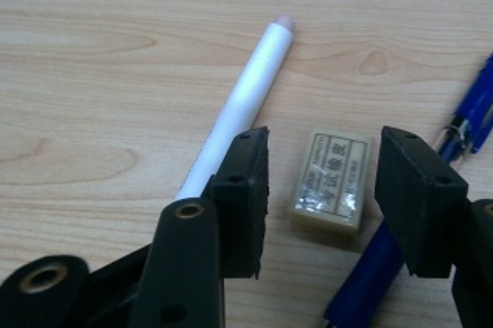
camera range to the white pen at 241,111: 12.7 cm
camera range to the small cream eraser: 10.7 cm
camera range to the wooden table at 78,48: 16.7 cm
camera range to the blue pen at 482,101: 12.1 cm
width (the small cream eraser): 2.0 cm
